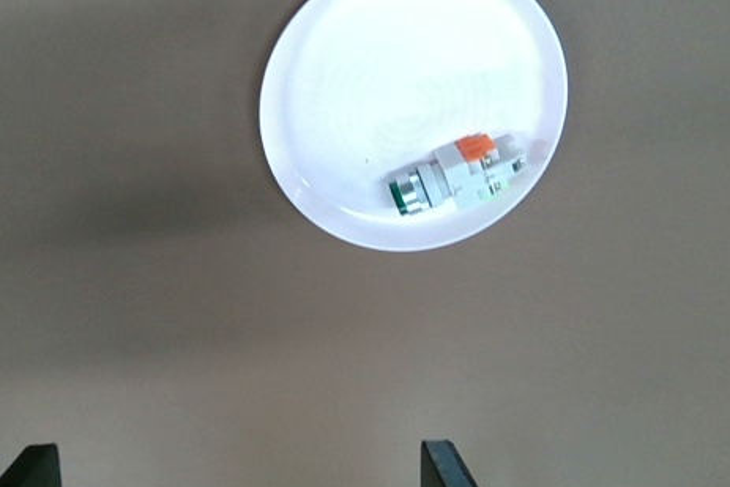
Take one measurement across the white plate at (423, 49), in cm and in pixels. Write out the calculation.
Physical size ≈ 18.5 cm
Opposite edges: (260, 101), (566, 101)
Apparent size = 566 - 260 = 306 px
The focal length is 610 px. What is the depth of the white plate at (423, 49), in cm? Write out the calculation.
Distance from the camera = focal length × physical size / apparent size = 610 × 18.5 / 306 = 36.9 cm
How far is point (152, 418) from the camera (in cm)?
51.1
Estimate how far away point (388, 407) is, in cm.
49.7
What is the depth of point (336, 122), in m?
0.388
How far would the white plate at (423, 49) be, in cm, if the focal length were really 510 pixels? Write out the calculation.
Distance from the camera = focal length × physical size / apparent size = 510 × 18.5 / 306 = 30.8 cm
